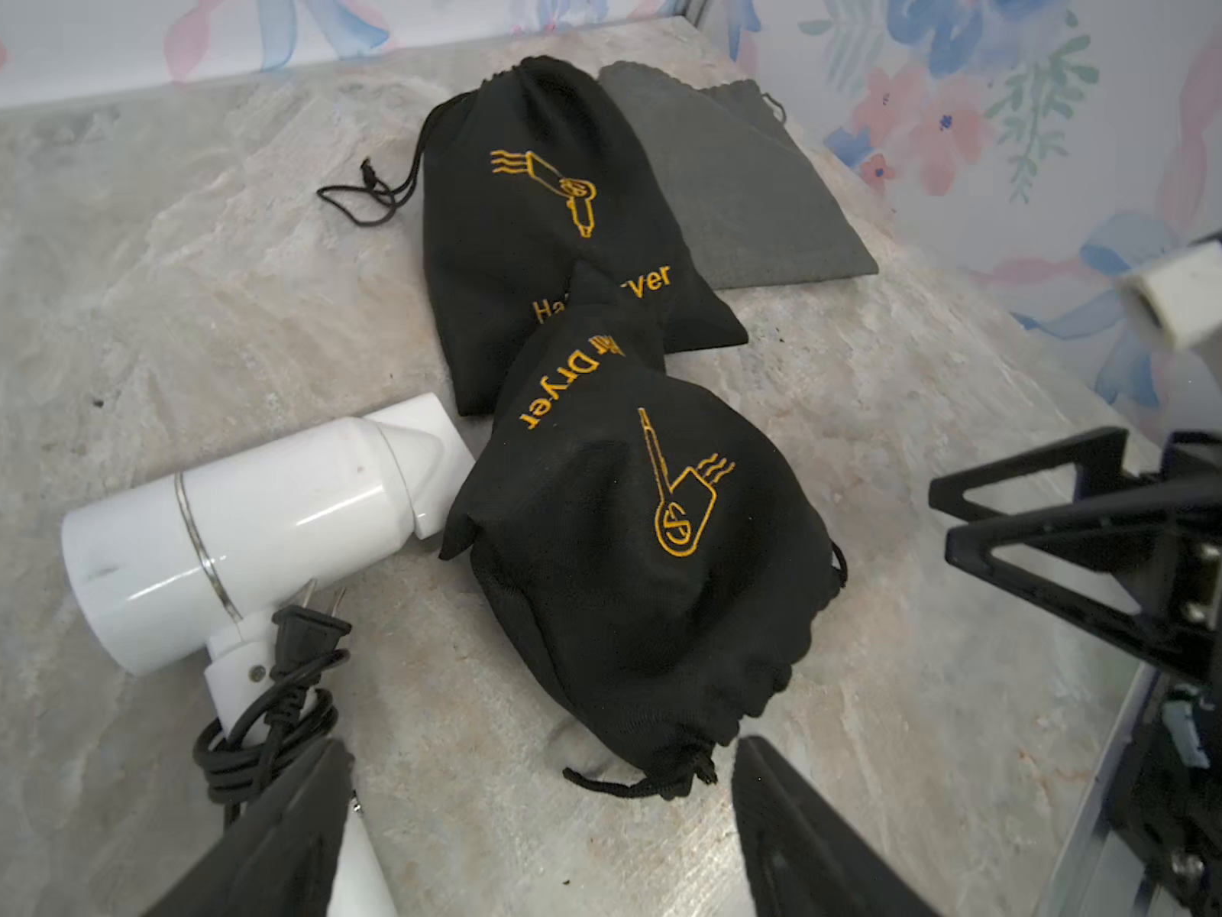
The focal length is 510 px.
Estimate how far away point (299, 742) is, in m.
0.19
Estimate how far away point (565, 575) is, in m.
0.23
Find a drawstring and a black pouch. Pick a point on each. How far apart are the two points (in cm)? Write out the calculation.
Drawstring: at (392, 199), depth ≈ 36.7 cm
Black pouch: at (545, 196), depth ≈ 30.1 cm
Difference in the image plane ≈ 11.3 cm
Depth difference = 36.7 − 30.1 = 6.6 cm
Total distance = √(difference in the image plane² + depth difference²) = √(11.3² + 6.6²) = 13.1 cm
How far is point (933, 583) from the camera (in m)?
0.34
